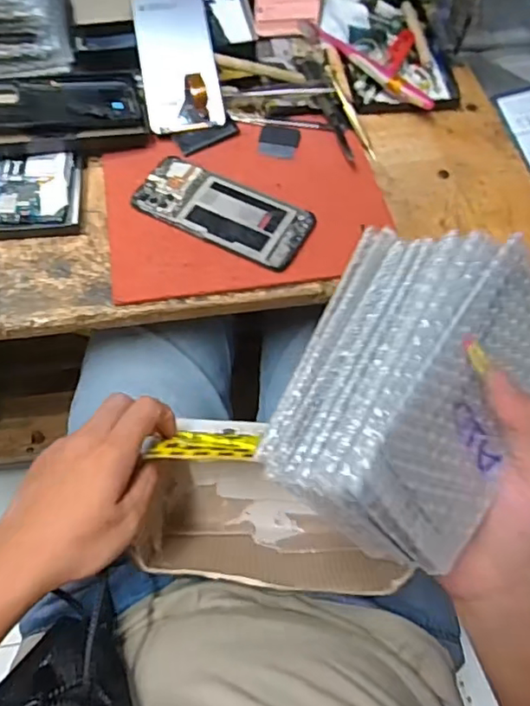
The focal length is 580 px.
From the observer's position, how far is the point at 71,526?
1.128 feet

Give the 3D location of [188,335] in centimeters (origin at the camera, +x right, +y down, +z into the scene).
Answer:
(-7.5, -1.8, 54.9)

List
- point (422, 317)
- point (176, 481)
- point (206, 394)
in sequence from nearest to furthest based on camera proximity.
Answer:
point (422, 317) < point (176, 481) < point (206, 394)

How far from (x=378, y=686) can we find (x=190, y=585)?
0.14 meters

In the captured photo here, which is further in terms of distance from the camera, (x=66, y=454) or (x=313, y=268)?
(x=313, y=268)

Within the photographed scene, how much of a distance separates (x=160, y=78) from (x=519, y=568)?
50.1 centimetres

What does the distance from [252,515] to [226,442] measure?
10.2 cm

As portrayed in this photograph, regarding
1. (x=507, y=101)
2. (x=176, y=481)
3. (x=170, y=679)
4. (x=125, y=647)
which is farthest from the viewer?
(x=507, y=101)

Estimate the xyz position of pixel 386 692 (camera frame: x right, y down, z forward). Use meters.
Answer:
(0.077, 0.219, 0.390)

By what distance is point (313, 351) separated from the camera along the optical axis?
1.140 ft

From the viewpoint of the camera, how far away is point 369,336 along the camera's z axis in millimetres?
337

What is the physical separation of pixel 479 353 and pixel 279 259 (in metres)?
0.22

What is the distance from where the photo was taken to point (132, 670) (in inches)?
14.90

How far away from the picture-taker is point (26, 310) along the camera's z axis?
459 mm

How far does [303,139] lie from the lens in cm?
56.4

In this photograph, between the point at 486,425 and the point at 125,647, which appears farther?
the point at 125,647

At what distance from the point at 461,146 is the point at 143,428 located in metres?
0.41

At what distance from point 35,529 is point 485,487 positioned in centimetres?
25.8

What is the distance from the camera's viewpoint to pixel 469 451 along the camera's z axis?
1.024 ft

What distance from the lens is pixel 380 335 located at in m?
0.33

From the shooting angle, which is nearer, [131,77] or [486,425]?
[486,425]

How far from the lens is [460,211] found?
54.1 centimetres

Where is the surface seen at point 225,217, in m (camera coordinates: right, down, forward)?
(-0.036, -0.122, 0.511)
